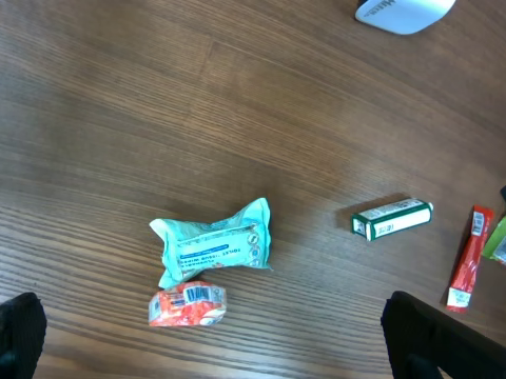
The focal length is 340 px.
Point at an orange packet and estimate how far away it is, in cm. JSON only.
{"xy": [186, 305], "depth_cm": 32.8}
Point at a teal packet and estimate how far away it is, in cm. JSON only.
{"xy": [228, 242], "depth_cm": 33.6}
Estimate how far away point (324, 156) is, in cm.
40.5
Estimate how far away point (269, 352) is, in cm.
41.4
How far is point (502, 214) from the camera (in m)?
0.499
